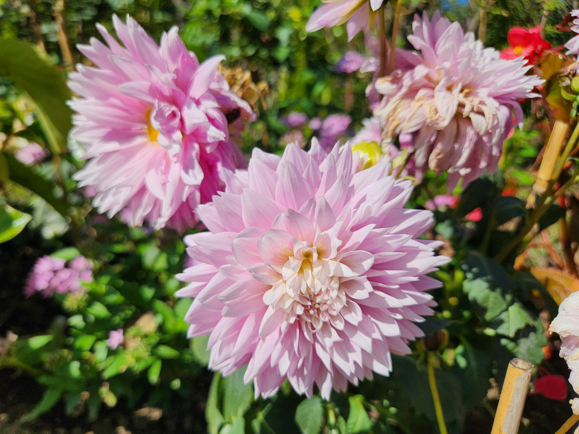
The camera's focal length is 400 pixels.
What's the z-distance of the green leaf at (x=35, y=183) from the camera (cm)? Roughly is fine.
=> 37 cm
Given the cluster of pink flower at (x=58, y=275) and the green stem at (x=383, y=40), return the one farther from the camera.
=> The cluster of pink flower
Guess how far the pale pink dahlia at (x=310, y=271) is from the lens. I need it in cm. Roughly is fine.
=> 24 cm
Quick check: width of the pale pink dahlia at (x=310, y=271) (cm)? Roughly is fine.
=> 15 cm
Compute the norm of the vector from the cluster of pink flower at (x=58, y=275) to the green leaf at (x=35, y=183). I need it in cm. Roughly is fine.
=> 20 cm
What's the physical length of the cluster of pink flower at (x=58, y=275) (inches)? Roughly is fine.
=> 4 in
